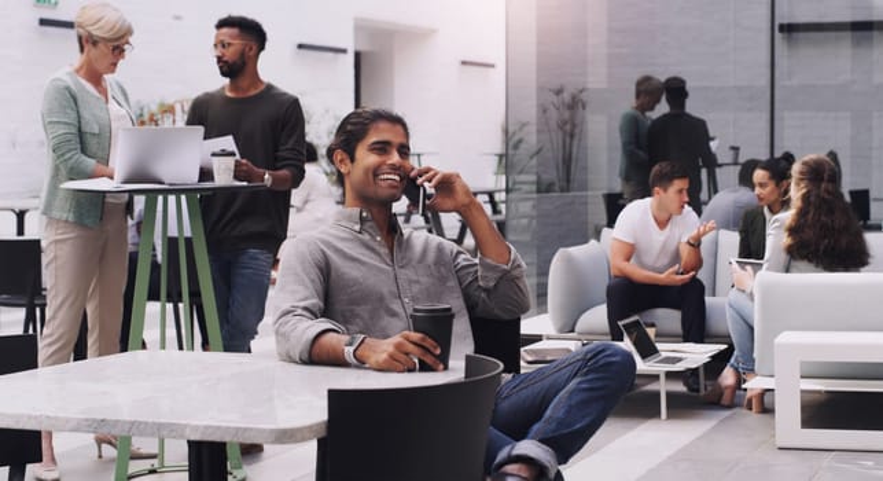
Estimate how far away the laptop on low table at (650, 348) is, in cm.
646.9
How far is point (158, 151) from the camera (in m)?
4.414
